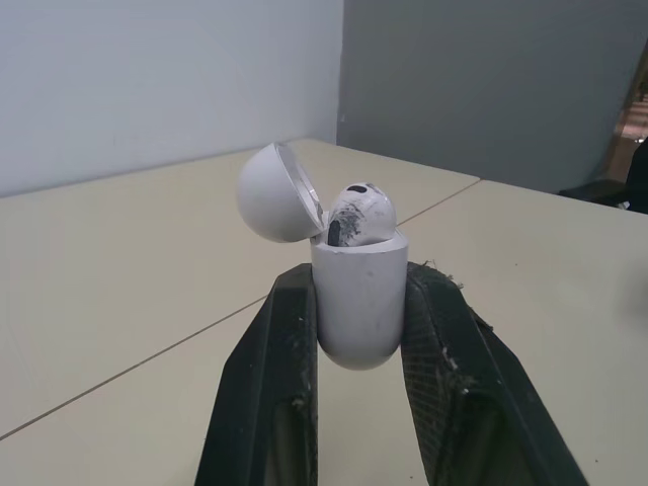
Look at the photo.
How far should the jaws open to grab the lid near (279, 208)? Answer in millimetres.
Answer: 15
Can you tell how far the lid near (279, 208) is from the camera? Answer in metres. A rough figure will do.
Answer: 0.08
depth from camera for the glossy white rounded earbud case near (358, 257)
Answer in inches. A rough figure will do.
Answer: 3
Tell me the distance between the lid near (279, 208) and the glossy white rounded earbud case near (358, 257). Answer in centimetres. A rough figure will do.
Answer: 2
